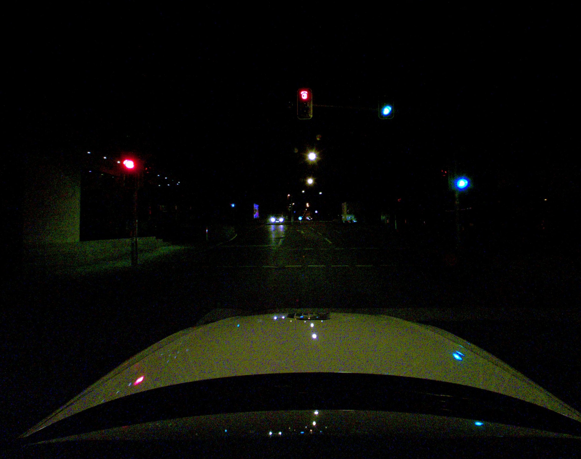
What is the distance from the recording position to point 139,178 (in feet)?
27.9

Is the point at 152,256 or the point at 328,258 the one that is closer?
the point at 328,258

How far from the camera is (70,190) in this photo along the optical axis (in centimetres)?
786

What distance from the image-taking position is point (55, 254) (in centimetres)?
747

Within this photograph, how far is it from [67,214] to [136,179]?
1964mm

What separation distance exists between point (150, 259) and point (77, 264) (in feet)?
6.14

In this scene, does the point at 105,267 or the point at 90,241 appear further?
the point at 90,241

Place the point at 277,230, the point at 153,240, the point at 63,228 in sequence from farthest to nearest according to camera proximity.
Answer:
the point at 277,230 > the point at 153,240 > the point at 63,228

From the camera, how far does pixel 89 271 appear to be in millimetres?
7278

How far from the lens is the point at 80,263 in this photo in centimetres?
821

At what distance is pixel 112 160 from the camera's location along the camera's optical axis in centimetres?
828

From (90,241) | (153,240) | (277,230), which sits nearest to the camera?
(90,241)

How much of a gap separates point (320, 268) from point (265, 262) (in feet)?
6.48

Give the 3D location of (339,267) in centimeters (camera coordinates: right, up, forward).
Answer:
(140, -108, 750)

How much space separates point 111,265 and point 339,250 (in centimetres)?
783

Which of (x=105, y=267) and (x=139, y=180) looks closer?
(x=105, y=267)

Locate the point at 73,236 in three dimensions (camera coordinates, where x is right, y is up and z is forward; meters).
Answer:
(-6.22, -0.18, 8.00)

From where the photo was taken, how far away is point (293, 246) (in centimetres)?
1267

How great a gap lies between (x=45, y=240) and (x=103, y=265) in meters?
1.47

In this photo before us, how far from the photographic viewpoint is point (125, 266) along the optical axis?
813 cm

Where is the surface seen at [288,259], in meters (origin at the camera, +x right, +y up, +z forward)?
(-0.05, -1.01, 9.23)

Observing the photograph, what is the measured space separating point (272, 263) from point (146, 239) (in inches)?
245

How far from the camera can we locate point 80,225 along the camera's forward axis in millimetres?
8157
